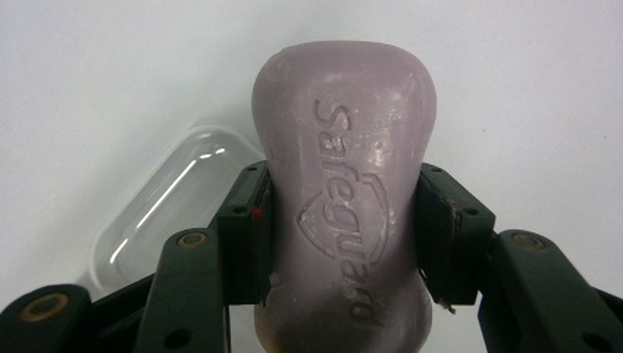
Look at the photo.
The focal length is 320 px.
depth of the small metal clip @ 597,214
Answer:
can't see any small metal clip
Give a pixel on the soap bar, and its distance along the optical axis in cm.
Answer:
343,191, 7.1 centimeters
